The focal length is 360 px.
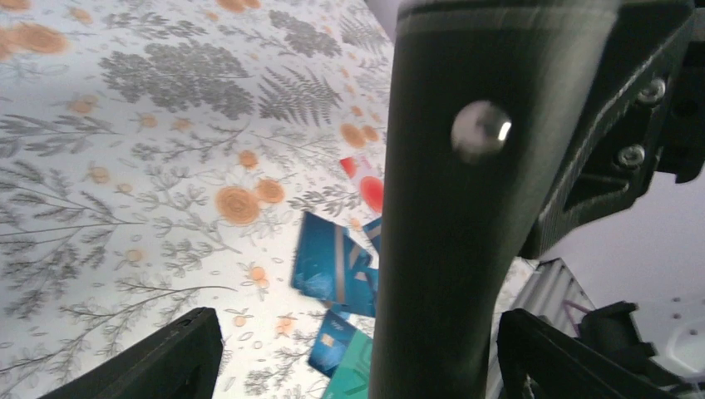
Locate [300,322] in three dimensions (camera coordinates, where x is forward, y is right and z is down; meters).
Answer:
(0.306, -0.046, 0.106)

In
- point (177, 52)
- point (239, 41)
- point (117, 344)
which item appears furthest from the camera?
point (239, 41)

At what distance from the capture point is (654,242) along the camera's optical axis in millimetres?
616

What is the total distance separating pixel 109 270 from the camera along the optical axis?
238mm

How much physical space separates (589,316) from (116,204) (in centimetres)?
49.4

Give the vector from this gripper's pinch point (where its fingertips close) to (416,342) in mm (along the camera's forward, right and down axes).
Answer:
(-17, 12, -3)

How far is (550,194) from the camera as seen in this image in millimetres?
78

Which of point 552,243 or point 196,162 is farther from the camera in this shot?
point 196,162

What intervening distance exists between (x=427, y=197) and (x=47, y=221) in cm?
26.8

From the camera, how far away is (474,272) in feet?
0.229

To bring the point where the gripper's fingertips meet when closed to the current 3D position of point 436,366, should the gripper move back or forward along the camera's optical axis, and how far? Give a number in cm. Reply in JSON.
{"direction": "back", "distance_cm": 1.7}

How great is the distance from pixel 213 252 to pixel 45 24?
0.235 meters

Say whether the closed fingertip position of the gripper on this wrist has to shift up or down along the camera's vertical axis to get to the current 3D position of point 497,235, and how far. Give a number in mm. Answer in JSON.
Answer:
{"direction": "up", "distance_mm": 27}

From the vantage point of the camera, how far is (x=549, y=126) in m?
0.060

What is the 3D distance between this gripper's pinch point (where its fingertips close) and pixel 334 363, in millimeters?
237

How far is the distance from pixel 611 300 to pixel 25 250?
851 mm

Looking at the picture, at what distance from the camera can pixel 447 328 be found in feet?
0.245

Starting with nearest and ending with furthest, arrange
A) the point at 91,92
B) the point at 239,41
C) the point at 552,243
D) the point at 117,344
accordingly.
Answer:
the point at 552,243
the point at 117,344
the point at 91,92
the point at 239,41

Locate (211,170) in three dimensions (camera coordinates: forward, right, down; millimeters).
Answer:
(326, -129, -25)

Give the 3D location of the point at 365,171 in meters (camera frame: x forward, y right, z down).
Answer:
(0.467, 0.015, -0.035)

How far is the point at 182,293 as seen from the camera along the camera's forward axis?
0.851 ft

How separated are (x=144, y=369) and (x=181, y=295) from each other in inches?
8.58

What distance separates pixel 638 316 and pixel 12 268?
1.743 feet

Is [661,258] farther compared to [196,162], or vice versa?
[661,258]

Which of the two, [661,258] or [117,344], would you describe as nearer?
[117,344]

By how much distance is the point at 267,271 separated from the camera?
12.22 inches

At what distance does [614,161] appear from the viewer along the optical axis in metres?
0.115
